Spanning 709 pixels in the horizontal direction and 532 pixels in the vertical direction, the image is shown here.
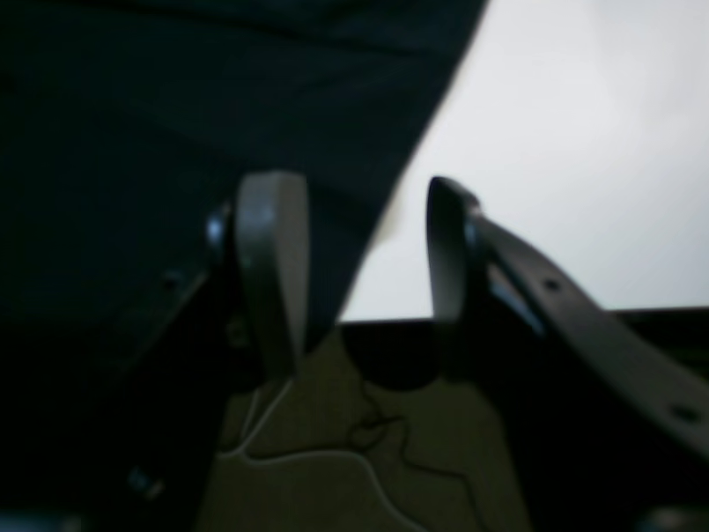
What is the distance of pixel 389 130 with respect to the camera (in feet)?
0.668

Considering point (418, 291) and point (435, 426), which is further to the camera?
point (435, 426)

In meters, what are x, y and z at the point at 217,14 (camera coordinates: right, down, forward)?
(-0.056, -0.104, 0.196)

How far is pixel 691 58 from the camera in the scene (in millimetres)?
247

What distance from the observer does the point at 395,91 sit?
0.679 ft

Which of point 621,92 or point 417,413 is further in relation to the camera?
point 417,413

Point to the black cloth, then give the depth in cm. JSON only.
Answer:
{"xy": [106, 106], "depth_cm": 18.2}

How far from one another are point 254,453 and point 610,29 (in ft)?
2.766

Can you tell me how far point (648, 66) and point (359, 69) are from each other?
6.07 inches

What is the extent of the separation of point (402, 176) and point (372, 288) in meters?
0.049

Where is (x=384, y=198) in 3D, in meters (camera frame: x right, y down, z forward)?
(0.012, -0.028, 0.198)

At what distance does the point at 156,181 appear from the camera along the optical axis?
0.598 ft

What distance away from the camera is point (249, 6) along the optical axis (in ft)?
0.653

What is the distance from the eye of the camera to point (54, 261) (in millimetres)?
171

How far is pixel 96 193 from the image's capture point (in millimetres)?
177

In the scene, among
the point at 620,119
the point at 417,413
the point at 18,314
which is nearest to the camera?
the point at 18,314

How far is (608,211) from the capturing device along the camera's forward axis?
0.223 metres

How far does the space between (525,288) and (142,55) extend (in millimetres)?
177
